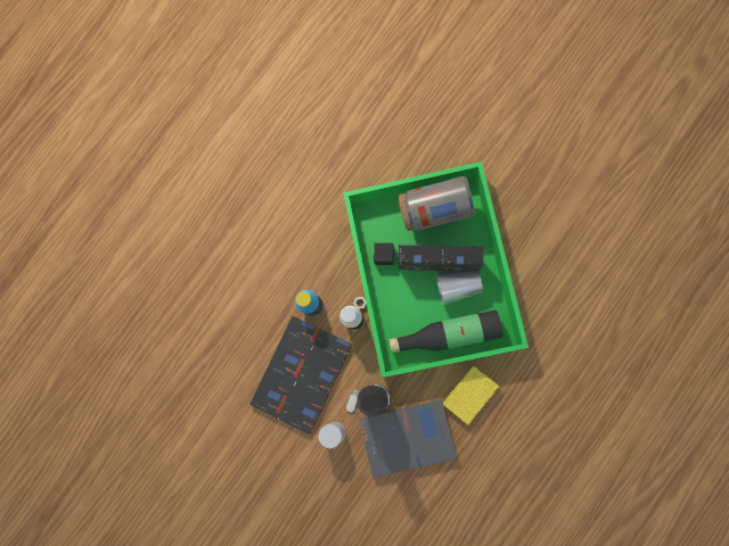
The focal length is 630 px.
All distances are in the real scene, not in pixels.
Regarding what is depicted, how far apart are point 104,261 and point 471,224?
0.85m

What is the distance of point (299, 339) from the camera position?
1.36 meters

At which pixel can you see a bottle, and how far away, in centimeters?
(373, 400), 111.5 centimeters

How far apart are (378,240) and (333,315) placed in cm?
19.5

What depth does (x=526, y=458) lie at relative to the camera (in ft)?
4.26

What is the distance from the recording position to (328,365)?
1.34m

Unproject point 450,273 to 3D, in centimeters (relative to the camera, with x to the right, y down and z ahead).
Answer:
(18.0, 0.1, 131.8)

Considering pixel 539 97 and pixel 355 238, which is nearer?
pixel 355 238

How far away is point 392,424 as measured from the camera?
1307 millimetres

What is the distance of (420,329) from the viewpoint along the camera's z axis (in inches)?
53.39

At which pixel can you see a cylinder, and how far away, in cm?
(332,435), 125.7 cm

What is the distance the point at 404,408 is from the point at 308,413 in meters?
0.21

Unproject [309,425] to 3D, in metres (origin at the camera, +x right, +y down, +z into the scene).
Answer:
(-0.117, 0.325, 1.327)

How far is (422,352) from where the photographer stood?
134.8 centimetres

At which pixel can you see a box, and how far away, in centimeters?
(440, 257), 127.7 centimeters

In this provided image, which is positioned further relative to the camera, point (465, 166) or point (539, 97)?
point (539, 97)

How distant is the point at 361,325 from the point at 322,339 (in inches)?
3.53

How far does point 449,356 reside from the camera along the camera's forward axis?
4.404ft

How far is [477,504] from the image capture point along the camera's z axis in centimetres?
129.2
